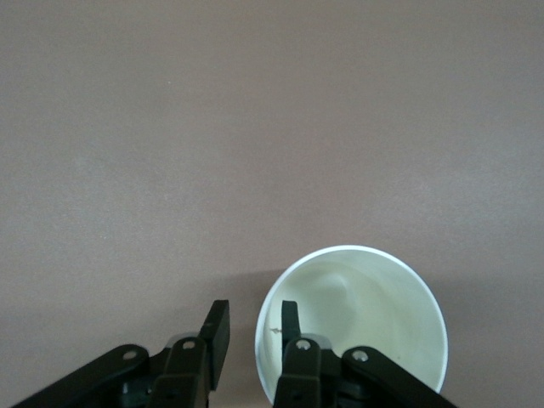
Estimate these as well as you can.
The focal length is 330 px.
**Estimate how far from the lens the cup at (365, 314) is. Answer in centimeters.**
Roughly 20.0 cm from the viewpoint.

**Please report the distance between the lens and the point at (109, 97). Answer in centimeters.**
Depth: 22.6 cm.

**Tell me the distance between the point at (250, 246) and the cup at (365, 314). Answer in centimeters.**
About 8.2 cm.

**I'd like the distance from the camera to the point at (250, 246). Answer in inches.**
I'd say 8.4 in.

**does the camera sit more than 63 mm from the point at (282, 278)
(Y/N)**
Y.

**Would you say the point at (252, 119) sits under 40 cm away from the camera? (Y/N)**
Y.

